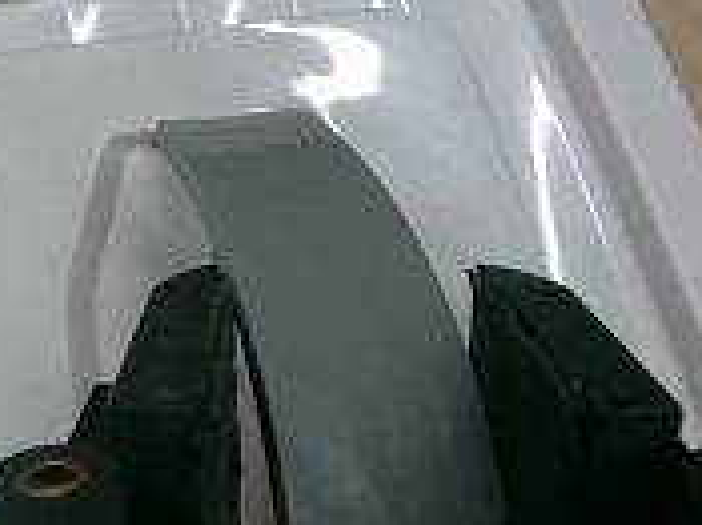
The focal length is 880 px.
### Estimate the camera's range to the surface at (322,194).
10.7 cm

### How far away from the viewer does the surface at (314,282) sit?
9.4 cm

### Quick one: depth of the surface at (355,202)?
10.6 cm

### The surface at (659,10) is how far from the camera?
34.8 cm

### Distance between the surface at (314,282) and the surface at (479,478) please
2.6 cm

### Check whether the distance from the camera to the surface at (651,402) exceeds 20 cm. Answer yes or no.
No

